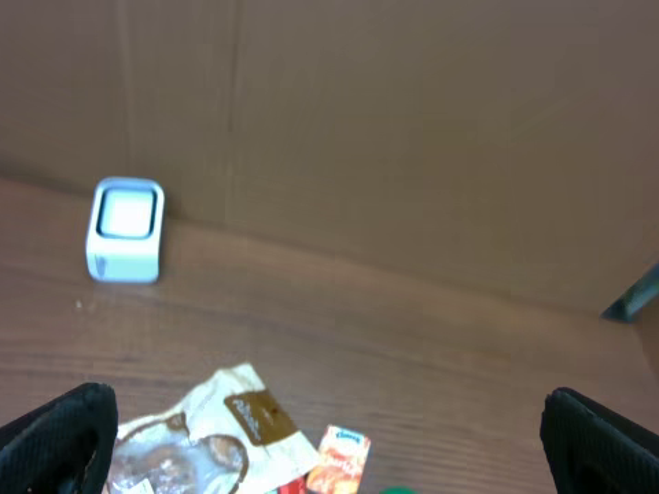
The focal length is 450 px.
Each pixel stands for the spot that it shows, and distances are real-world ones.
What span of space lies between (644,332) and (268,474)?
0.660 meters

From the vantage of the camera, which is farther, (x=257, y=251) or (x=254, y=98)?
(x=257, y=251)

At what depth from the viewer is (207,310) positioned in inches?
24.01

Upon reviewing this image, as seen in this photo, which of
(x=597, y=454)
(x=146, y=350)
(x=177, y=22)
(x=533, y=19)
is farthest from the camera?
(x=146, y=350)

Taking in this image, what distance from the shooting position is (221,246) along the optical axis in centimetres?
69.8

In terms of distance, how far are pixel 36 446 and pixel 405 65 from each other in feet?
1.725

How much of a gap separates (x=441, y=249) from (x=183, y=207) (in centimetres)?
41.4

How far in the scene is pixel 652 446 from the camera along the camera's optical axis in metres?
0.066

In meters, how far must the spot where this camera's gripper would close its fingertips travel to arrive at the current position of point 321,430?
0.468

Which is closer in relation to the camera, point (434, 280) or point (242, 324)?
point (242, 324)

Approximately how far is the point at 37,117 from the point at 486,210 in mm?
657

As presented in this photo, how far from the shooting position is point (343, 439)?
19.61 inches

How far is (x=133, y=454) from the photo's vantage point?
0.448 metres

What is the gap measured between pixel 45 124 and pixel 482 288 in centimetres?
71.9

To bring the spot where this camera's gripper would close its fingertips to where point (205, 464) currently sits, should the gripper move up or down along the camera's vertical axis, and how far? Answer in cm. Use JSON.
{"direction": "down", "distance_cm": 18.7}

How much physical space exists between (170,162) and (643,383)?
790 millimetres

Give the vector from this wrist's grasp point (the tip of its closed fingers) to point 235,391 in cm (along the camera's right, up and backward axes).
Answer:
(-10.8, -13.2, -41.8)

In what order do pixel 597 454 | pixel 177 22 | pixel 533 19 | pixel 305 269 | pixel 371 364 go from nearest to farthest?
pixel 597 454 → pixel 533 19 → pixel 177 22 → pixel 371 364 → pixel 305 269

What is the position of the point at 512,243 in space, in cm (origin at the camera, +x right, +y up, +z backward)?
(27.8, 0.5, -67.2)

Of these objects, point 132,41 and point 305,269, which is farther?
point 305,269

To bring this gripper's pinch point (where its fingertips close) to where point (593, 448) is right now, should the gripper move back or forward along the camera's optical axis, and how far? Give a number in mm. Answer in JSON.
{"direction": "back", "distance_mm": 19}

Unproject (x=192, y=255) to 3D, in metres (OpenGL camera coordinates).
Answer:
(-0.206, -0.013, -0.673)

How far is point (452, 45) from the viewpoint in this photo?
0.495 metres

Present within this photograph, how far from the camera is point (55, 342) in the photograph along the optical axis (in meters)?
0.535

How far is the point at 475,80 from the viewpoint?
0.518 meters

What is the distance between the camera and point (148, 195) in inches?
24.42

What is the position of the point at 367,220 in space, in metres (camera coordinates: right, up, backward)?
(0.058, 0.041, -0.680)
